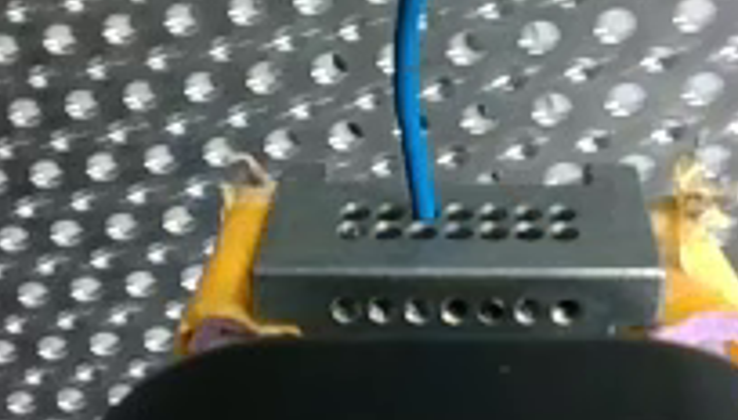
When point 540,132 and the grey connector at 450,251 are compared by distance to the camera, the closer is the grey connector at 450,251.
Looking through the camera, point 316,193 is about 5 in away.
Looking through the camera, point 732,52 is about 11 in away.
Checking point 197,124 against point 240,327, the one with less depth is point 240,327.
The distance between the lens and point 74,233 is 14 in.
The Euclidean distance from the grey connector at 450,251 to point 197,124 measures 9 in.
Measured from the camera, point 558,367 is 3 in away.
